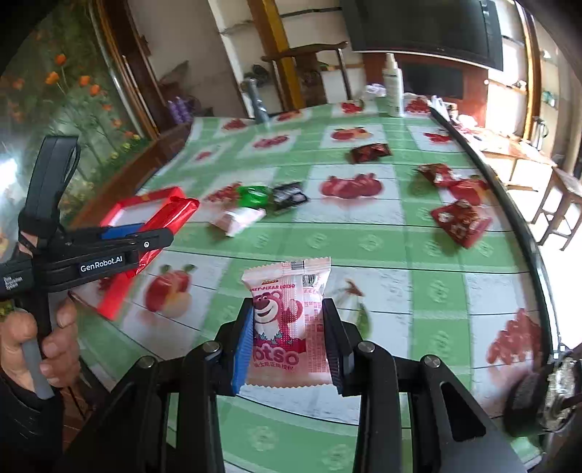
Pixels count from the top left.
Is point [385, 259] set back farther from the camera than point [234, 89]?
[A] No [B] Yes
[A]
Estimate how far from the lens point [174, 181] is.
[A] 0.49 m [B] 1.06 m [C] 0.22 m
[A]
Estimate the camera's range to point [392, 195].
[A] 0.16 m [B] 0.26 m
[B]
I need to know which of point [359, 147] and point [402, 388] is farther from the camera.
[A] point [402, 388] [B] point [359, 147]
[B]
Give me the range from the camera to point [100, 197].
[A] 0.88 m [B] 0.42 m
[A]
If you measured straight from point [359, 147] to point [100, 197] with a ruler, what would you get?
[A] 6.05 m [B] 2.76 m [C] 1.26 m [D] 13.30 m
[C]
